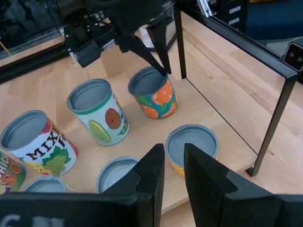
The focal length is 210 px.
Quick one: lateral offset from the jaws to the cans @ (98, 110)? 3 inches left
